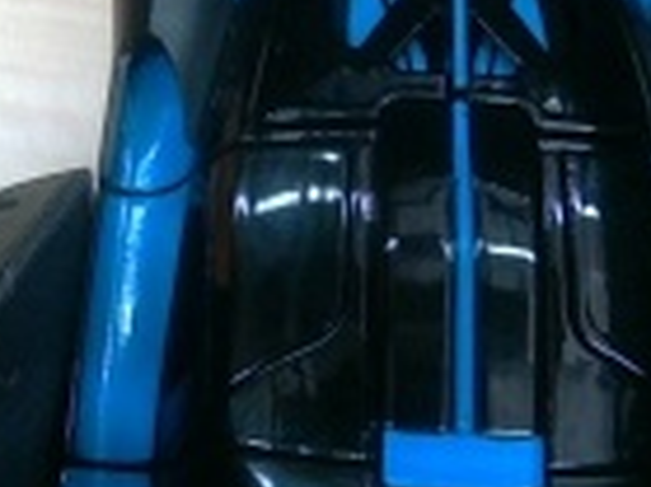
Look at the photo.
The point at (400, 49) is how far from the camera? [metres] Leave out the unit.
0.093

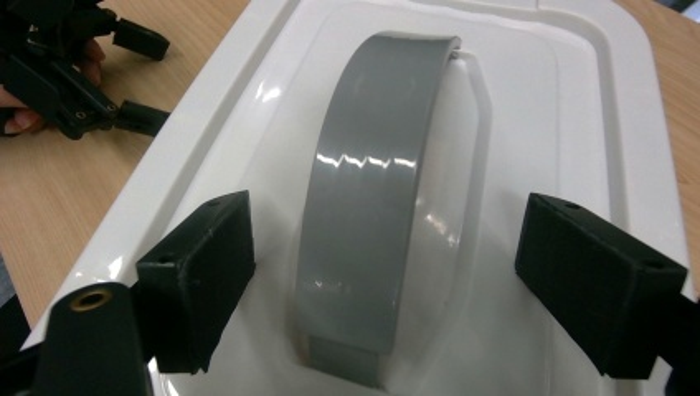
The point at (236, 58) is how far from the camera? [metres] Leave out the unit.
0.161

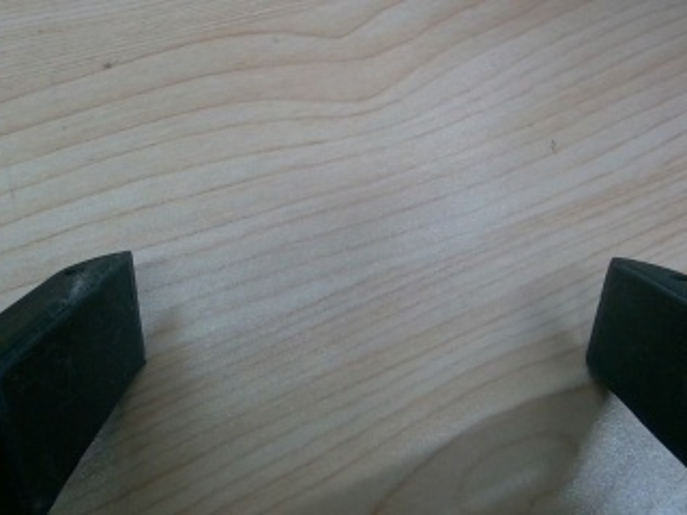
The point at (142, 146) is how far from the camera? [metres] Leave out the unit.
0.118

